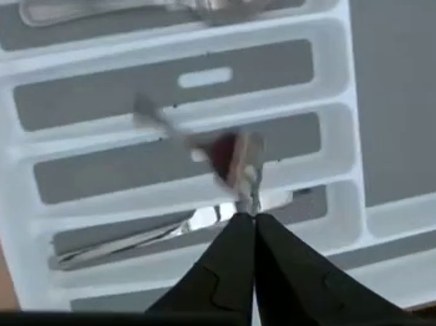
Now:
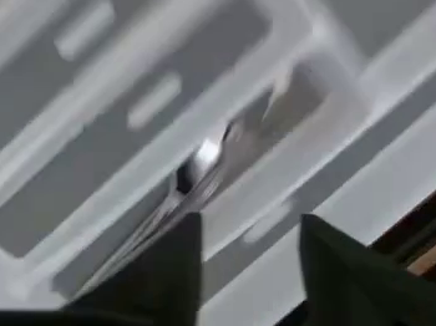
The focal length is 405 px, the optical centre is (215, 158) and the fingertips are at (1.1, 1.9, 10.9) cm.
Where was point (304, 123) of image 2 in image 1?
[309, 221]
